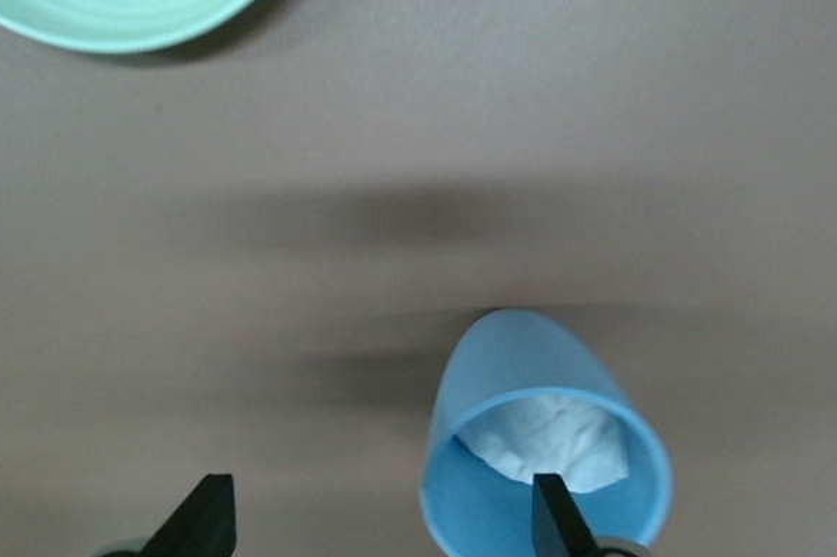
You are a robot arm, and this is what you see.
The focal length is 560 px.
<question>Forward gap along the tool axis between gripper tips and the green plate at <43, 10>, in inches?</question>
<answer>approx. 2.8 inches</answer>
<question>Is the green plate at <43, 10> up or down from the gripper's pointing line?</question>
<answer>up</answer>
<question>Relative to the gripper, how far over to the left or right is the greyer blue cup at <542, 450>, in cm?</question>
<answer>6.2 centimetres to the right</answer>
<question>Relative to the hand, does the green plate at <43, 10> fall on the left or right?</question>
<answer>left</answer>
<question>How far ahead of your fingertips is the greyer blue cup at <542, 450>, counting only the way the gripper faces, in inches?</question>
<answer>approx. 2.6 inches</answer>
